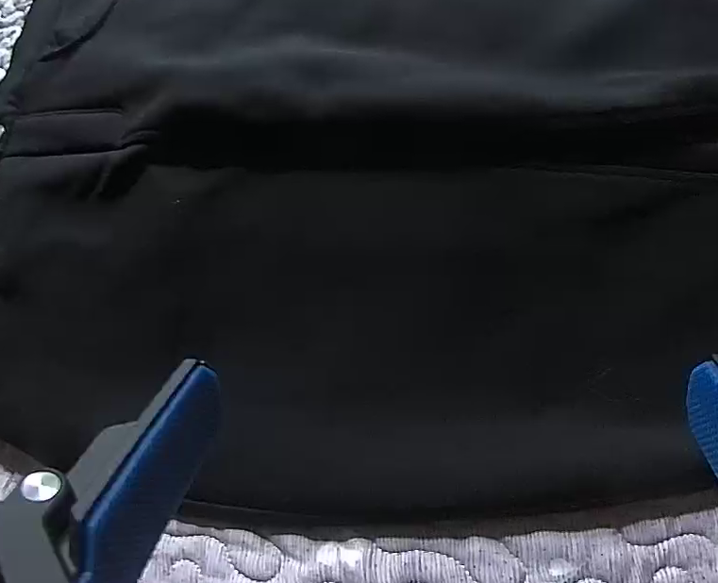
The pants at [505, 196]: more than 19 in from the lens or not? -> no
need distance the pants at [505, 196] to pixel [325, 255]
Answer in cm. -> 8.6 cm
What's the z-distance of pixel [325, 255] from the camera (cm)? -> 26.3 cm
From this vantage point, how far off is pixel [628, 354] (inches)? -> 8.9 in
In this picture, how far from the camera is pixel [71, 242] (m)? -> 0.291 m
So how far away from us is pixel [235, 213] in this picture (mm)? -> 277 mm
